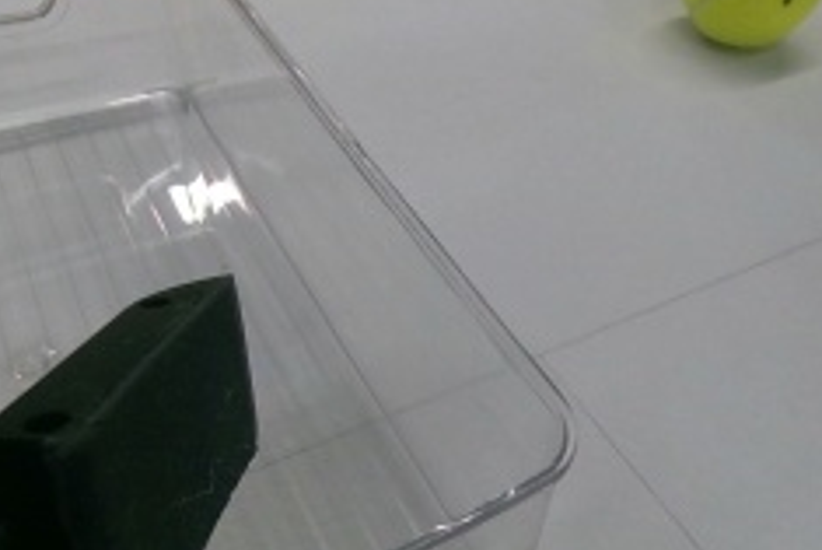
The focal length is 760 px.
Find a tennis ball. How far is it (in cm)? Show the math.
Pixel: (750, 8)
Endpoints: (687, 7), (813, 7)
Size in pixels = 813 - 687 = 126 px
Actual size ~ 5.5 cm
Depth = focal length * actual size / size in pixels = 760 * 5.5 / 126 = 33.2 cm
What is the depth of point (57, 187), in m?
0.252
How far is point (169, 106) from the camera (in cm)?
28.9
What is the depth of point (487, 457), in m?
0.196
